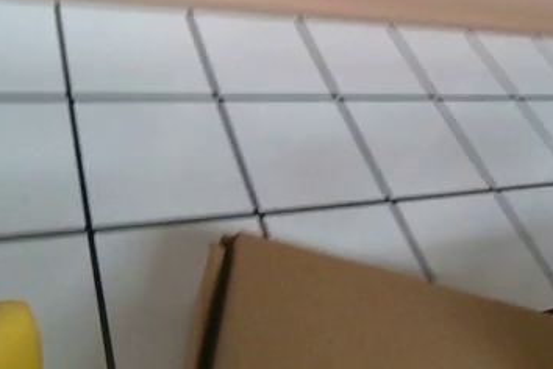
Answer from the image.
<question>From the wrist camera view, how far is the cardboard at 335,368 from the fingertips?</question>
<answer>0.176 meters</answer>
